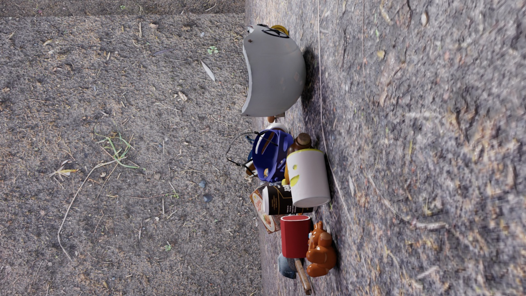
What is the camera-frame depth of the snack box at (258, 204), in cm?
119.5
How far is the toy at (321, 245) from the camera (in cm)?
79.2
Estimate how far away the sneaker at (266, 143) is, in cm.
139.3
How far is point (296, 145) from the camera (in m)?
0.889
